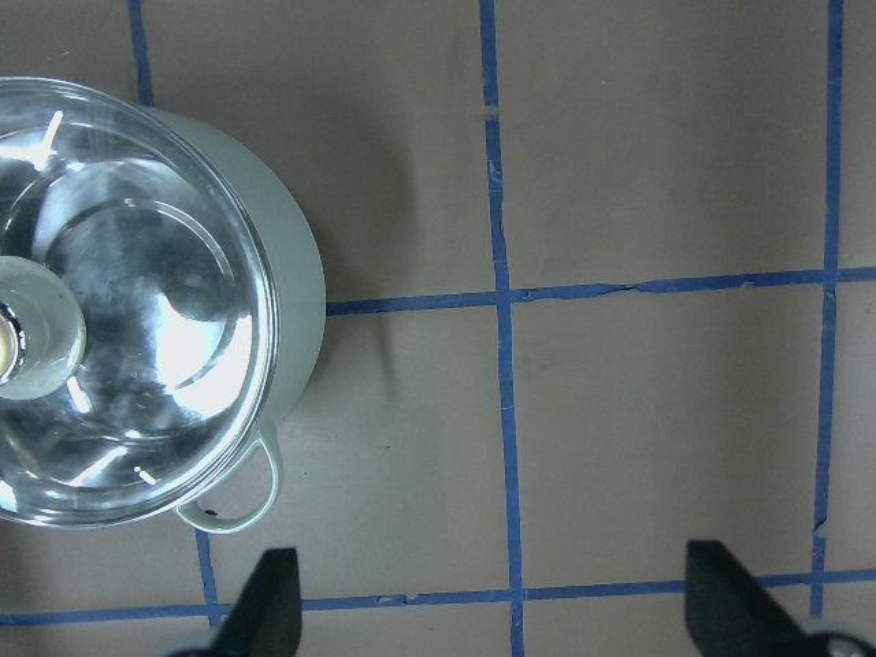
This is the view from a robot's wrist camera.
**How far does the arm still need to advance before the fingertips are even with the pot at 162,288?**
~27.4cm

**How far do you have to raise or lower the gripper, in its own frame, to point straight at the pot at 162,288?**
Up 6.1cm

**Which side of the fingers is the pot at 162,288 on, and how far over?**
Left 20.1cm

